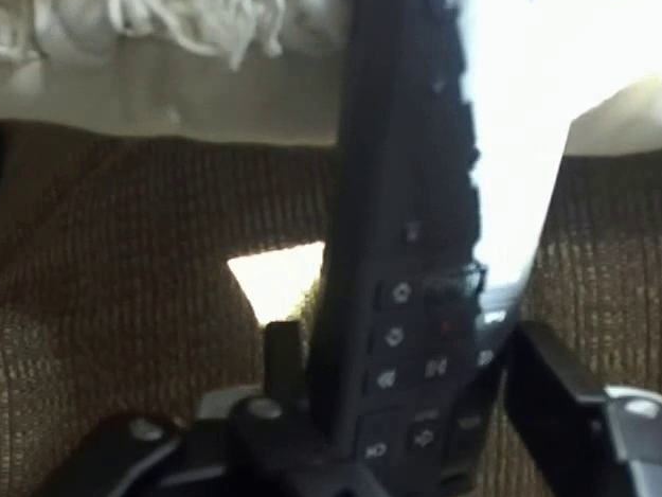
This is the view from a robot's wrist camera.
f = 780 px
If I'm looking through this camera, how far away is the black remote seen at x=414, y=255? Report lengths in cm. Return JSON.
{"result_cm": 14.6}
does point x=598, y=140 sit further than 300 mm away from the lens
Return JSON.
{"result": false}
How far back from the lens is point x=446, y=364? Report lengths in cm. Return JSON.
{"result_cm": 15.8}
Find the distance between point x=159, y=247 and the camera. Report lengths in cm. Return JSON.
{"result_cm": 24.8}
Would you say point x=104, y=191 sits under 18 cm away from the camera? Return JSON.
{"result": false}
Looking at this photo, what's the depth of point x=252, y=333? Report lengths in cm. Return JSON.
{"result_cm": 23.9}
